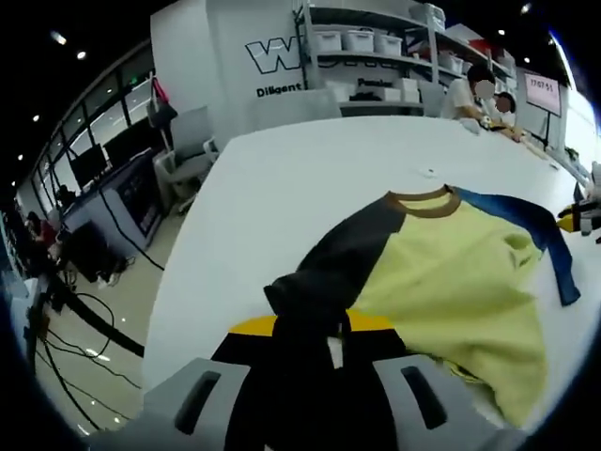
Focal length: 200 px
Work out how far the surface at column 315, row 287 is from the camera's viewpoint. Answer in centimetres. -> 15.4 centimetres
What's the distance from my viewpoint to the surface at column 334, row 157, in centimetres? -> 42.2 centimetres
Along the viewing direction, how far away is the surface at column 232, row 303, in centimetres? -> 18.2 centimetres
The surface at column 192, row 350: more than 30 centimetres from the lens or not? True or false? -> false
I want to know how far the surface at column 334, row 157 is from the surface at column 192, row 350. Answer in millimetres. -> 428 millimetres
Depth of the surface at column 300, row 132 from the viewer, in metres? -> 0.637 metres
